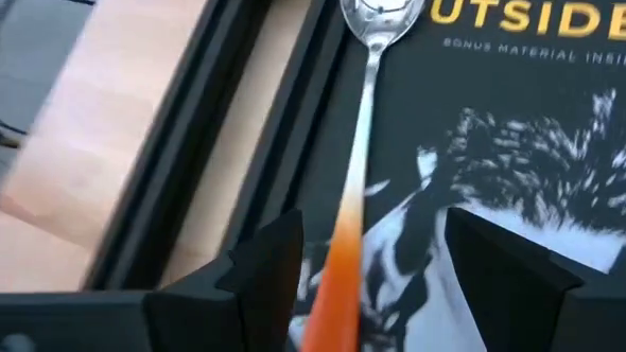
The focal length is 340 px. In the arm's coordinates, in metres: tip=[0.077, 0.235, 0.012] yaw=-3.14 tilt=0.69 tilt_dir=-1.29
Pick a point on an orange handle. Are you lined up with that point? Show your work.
Orange handle: pixel (338, 257)
Spot straight below the gripper: (376, 225)
Gap right in the image ≈ -0.013 m
Gap up in the image ≈ -0.010 m
Image right, in the arm's axes = (cos(yaw), sin(yaw)) = (cos(-3.14), sin(-3.14)) = (-1.000, -0.002)
Image up, in the arm's axes = (-sin(yaw), cos(yaw)) = (0.002, -1.000)
Move = gap right · image right + gap up · image up = -0.013 · (-1.000, -0.002) + (-0.010) · (0.002, -1.000) = (0.013, 0.010) m
Target = tip + move = (0.077, 0.235) + (0.013, 0.010) = (0.090, 0.245) m
Distance to move = √(0.013² + 0.010²) = 0.016 m
Lined up (within 0.02 m)? 0.016 < 0.02, so yes
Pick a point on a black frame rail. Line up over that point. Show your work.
Black frame rail: pixel (202, 152)
Spot straight below the gripper: (376, 225)
Gap right in the image ≈ -0.069 m
Gap up in the image ≈ 0.031 m
Image right, in the arm's axes = (cos(yaw), sin(yaw)) = (cos(-3.14), sin(-3.14)) = (-1.000, -0.002)
Image up, in the arm's axes = (-sin(yaw), cos(yaw)) = (0.002, -1.000)
Move = gap right · image right + gap up · image up = -0.069 · (-1.000, -0.002) + 0.031 · (0.002, -1.000) = (0.069, -0.031) m
Target = tip + move = (0.077, 0.235) + (0.069, -0.031) = (0.146, 0.204) m
Distance to move = √(0.069² + (-0.031)²) = 0.076 m
Lined up to begin with (within 0.02 m)? 0.076 ≥ 0.02, so no
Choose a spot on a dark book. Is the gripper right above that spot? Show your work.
Dark book: pixel (531, 129)
Spot straight below the gripper: (376, 225)
Gap right in the image ≈ 0.050 m
Gap up in the image ≈ 0.028 m
Image right, in the arm's axes = (cos(yaw), sin(yaw)) = (cos(-3.14), sin(-3.14)) = (-1.000, -0.002)
Image up, in the arm's axes = (-sin(yaw), cos(yaw)) = (0.002, -1.000)
Move = gap right · image right + gap up · image up = 0.050 · (-1.000, -0.002) + 0.028 · (0.002, -1.000) = (-0.050, -0.028) m
Target = tip + move = (0.077, 0.235) + (-0.050, -0.028) = (0.027, 0.207) m
Distance to move = √((-0.050)² + (-0.028)²) = 0.057 m
Lined up (within 0.02 m)? 0.057 ≥ 0.02, so no
